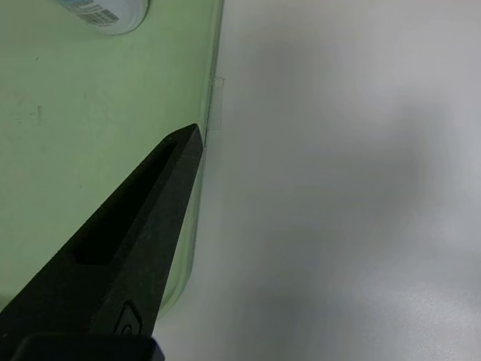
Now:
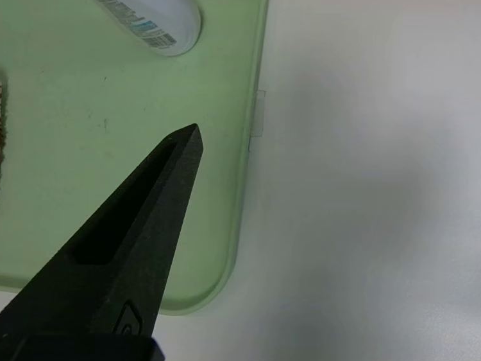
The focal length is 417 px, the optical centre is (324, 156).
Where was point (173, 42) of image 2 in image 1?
[115, 19]
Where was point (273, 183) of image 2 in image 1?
[235, 181]
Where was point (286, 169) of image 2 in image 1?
[249, 165]
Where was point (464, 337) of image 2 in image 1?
[442, 346]
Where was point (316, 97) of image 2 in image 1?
[282, 85]
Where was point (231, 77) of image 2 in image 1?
[185, 60]
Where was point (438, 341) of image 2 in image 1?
[414, 351]
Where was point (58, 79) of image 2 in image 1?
out of view
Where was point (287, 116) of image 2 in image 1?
[249, 106]
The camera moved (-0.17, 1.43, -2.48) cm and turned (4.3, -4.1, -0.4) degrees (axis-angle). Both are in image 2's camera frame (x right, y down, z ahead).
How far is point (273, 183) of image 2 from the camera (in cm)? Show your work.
Same point in image 1: (235, 181)
Lens distortion: small
Without the rotation = (235, 181) rotated by (-4.3, 4.1, 0.4) degrees = (265, 212)
Disparity in y = 212 - 183 = 29 px
Pixels from centre = 212 - 156 = 56 px
Depth = (focal length * move down - pixels from centre * move ahead) / disparity = (417 * 1.43 - 56 * (-2.48)) / 29 = (596.31 - (-138.88)) / 29 = 735.19 / 29 = 25.4 cm
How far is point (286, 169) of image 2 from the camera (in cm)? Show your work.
Same point in image 1: (249, 165)
Lens distortion: small
Without the rotation = (249, 165) rotated by (-4.3, 4.1, 0.4) degrees = (279, 196)
Disparity in y = 196 - 169 = 27 px
Pixels from centre = 196 - 156 = 40 px
Depth = (focal length * move down - pixels from centre * move ahead) / disparity = (417 * 1.43 - 40 * (-2.48)) / 27 = (596.31 - (-99.2)) / 27 = 695.51 / 27 = 25.8 cm
